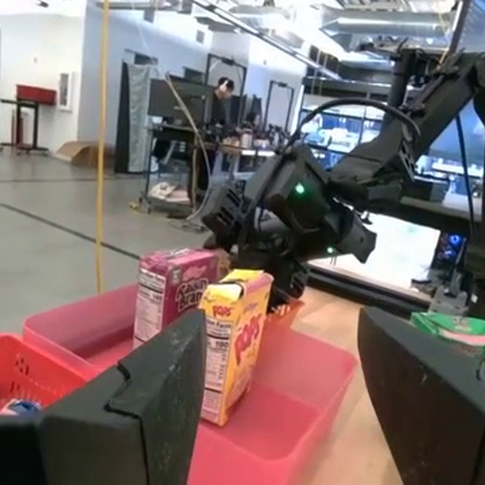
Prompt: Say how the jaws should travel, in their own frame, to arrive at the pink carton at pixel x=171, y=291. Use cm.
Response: left: 7.3 cm, then down: 11.9 cm, then forward: 26.3 cm

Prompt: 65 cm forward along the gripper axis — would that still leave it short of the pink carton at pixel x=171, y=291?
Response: no

